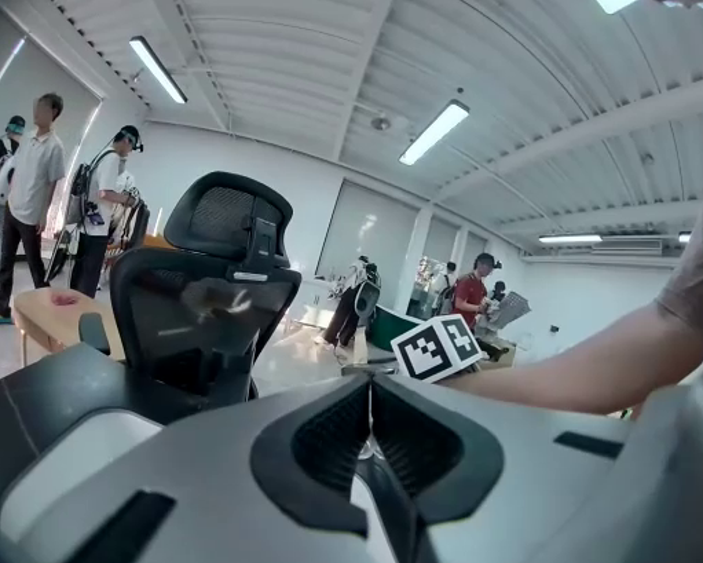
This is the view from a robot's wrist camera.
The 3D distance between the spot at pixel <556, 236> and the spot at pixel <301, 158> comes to 4.64 m.
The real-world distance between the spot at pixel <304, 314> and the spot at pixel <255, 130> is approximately 3.12 m.
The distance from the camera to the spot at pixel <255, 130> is 2.83 m.
